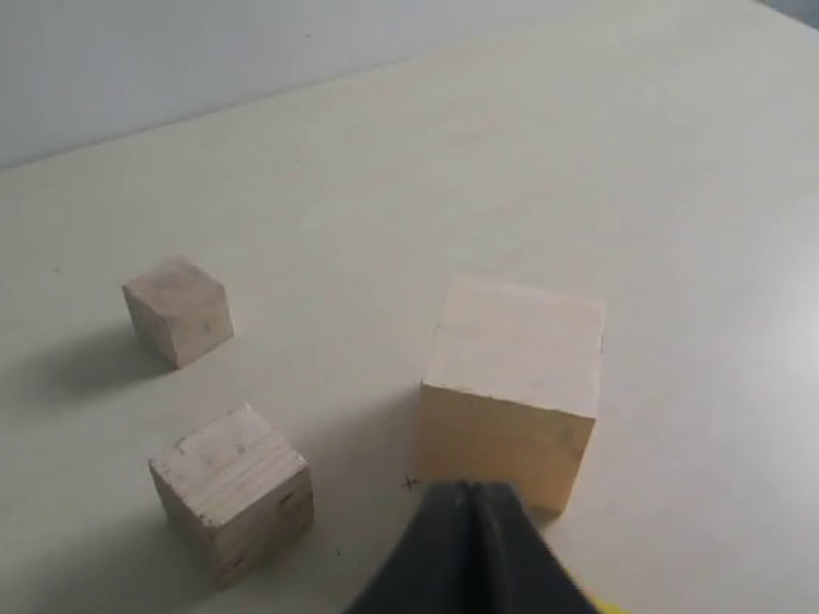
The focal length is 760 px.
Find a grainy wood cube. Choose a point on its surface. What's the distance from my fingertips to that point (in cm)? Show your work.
Where the fingertips would meet: at (480, 538), depth ≈ 12.0 cm
Grainy wood cube: at (233, 486), depth ≈ 33.0 cm
Forward = object depth − fingertip depth = 33.0 − 12.0 = 21.0 cm
Right of the fingertips ≈ -10.4 cm
Down from the fingertips ≈ 3.3 cm
Distance = √(forward² + right² + down²) = √(21.0² + (-10.4)² + 3.3²) = 23.7 cm
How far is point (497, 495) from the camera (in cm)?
11.0
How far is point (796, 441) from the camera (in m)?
0.44
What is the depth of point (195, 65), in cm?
59.0
